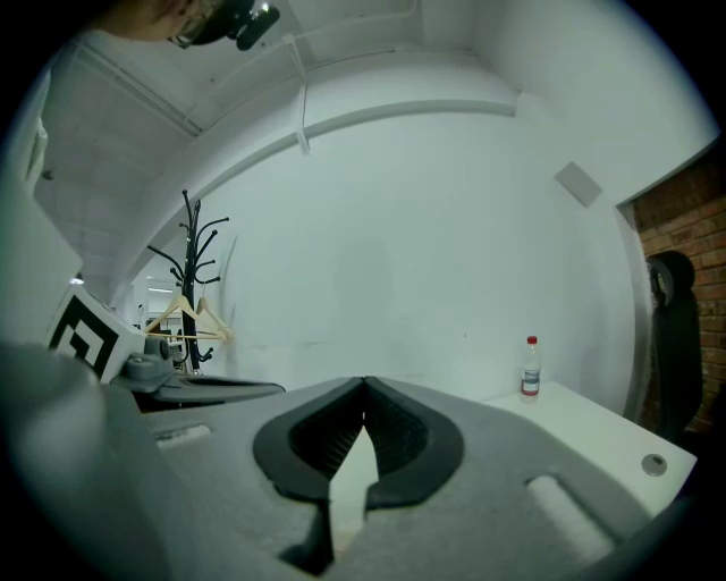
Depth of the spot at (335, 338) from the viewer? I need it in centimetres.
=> 63.0 centimetres
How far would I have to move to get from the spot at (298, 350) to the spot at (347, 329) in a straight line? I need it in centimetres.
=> 23.3 centimetres
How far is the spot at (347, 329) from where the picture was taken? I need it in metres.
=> 0.624 metres
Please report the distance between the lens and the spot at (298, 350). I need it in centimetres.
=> 65.6 centimetres
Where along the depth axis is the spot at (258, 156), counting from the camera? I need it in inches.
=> 32.3 inches
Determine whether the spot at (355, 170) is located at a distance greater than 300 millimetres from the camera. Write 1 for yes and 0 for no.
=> 1
